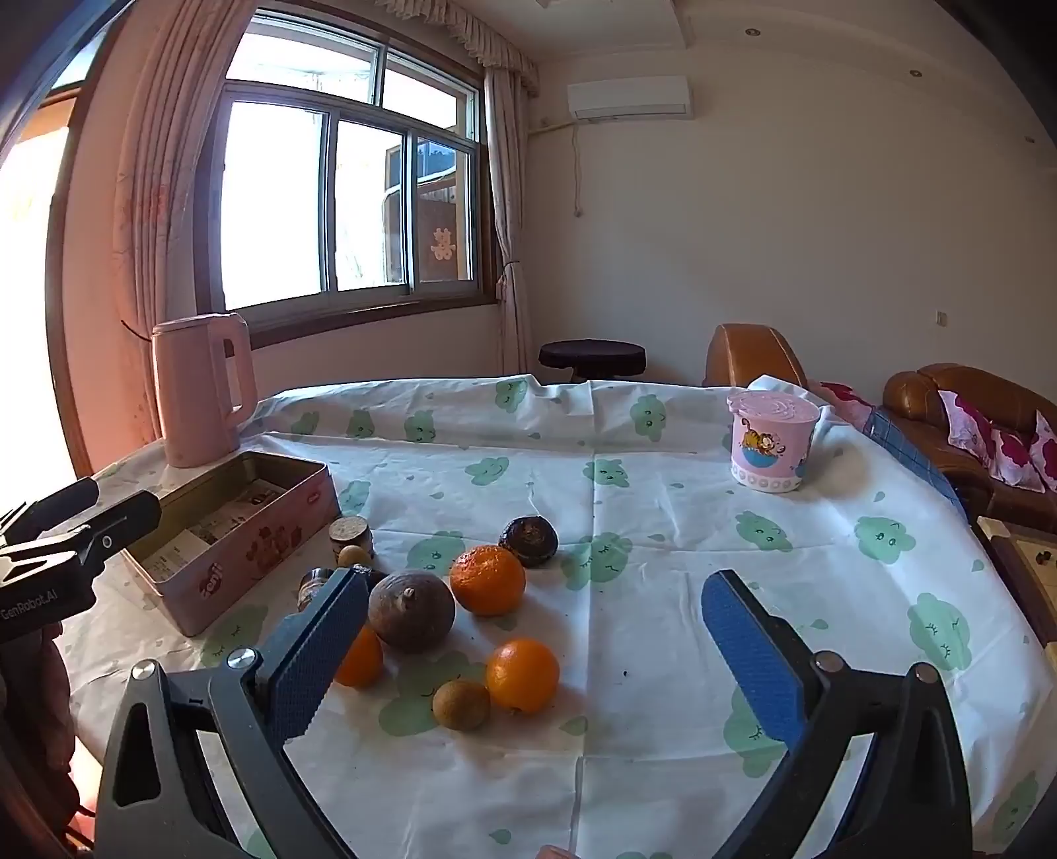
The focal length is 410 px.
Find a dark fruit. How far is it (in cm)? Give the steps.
Pixel: (530, 538)
Endpoints: (510, 522), (551, 556)
Apparent size = √((551 - 510)² + (556 - 522)²) = 53 px
Actual size ≈ 3.8 cm
Distance from the camera = focal length × actual size / apparent size = 410 × 3.8 / 53 = 29.4 cm
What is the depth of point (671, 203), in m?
2.032
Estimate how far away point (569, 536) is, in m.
0.313
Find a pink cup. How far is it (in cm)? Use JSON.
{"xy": [772, 421], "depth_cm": 33.8}
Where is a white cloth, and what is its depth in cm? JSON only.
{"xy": [647, 756], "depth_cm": 14.3}
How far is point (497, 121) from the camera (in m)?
1.811
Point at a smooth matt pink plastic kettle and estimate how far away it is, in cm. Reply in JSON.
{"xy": [199, 421], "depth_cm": 44.5}
